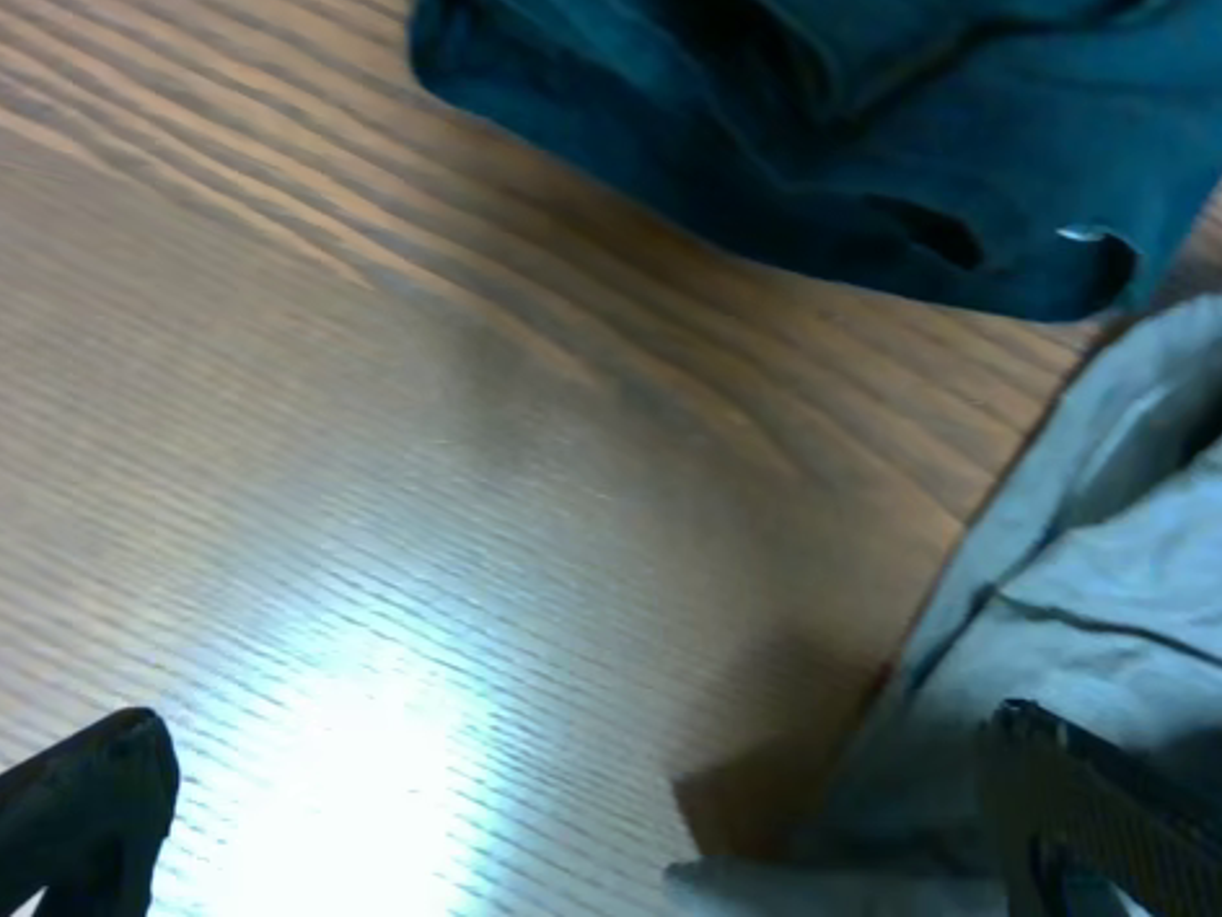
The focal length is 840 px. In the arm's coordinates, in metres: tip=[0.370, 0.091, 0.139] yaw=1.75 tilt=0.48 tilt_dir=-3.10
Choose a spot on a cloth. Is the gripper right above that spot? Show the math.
Cloth: at (1166, 594)
Where the gripper would land: (533, 576)
Gap right in the image: about 0.191 m
Gap up in the image: about -0.005 m
Image right, in the arm's axes = (cos(yaw), sin(yaw)) = (cos(1.75), sin(1.75)) = (-0.178, 0.984)
Image up, in the arm's axes = (-sin(yaw), cos(yaw)) = (-0.984, -0.178)
Move = gap right * image right + gap up * image up = 0.191 * (-0.178, 0.984) + (-0.005) * (-0.984, -0.178) = (-0.029, 0.189) m
Goal = tip + move = (0.370, 0.091) + (-0.029, 0.189) = (0.341, 0.280) m
Length of the move = sqrt((-0.029)^2 + 0.189^2) = 0.191 m
Lined up (within 0.02 m)? 0.191 >= 0.02, so no
